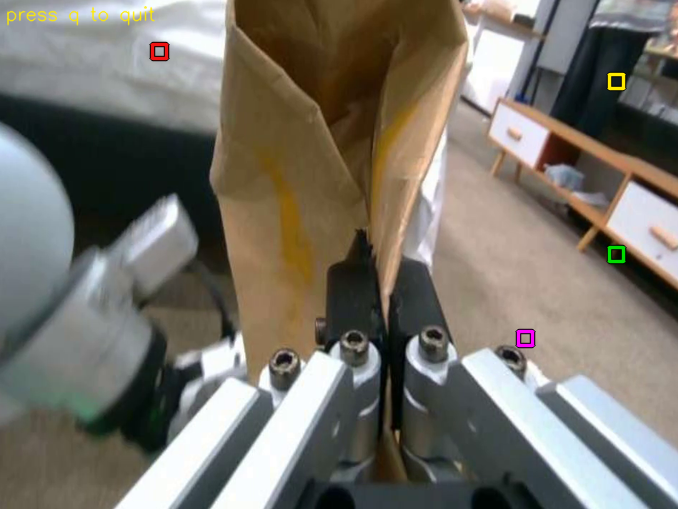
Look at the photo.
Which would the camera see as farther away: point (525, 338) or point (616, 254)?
Point (616, 254)

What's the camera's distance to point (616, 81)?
About 85.7 inches

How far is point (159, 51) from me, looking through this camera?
About 23.6 inches

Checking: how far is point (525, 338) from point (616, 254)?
About 46.9 inches

